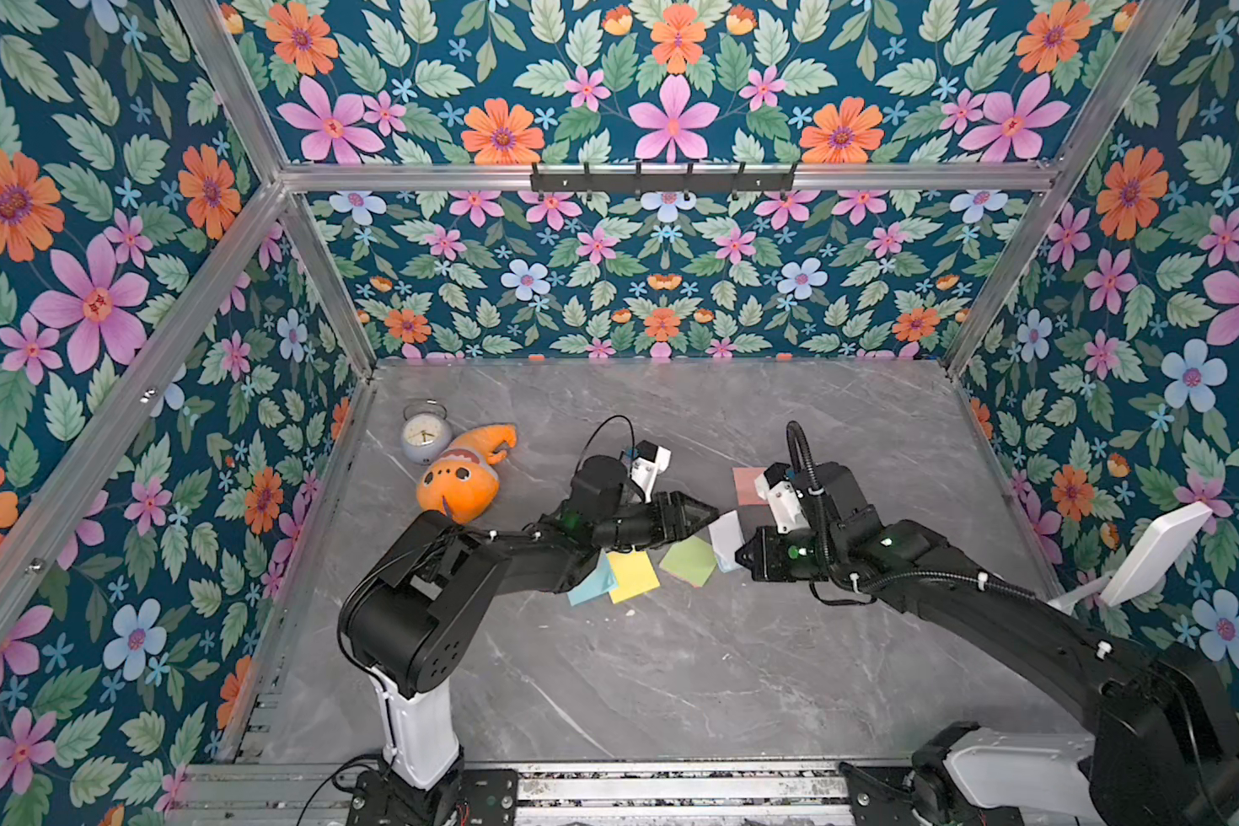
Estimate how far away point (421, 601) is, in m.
0.517
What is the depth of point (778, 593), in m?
0.928
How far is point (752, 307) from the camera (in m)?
1.169
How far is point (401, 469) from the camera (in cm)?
106.7
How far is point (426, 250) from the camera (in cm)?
106.6
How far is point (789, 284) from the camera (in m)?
1.129
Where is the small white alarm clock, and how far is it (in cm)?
(427, 434), 106.4 cm
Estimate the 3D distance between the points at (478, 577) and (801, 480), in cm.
36.8
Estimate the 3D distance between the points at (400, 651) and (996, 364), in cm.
112.0
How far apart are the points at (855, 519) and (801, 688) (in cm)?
32.2
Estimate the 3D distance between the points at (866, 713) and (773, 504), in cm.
31.8
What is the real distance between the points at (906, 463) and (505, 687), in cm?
75.4
